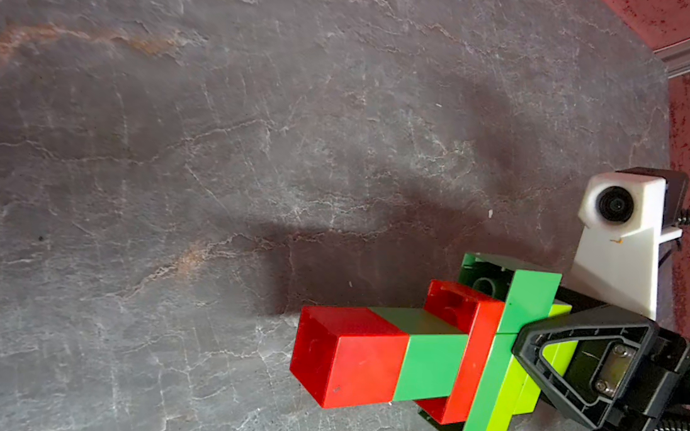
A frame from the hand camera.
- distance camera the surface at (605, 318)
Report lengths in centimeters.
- 25.4 cm
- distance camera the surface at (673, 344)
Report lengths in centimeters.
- 26.1 cm
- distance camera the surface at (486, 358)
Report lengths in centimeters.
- 22.1 cm
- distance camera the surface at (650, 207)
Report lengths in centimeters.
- 27.4 cm
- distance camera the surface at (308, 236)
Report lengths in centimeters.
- 25.4 cm
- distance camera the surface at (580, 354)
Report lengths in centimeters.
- 26.5 cm
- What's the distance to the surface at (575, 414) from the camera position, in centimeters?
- 24.8 cm
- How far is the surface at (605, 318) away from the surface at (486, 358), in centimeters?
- 7.8 cm
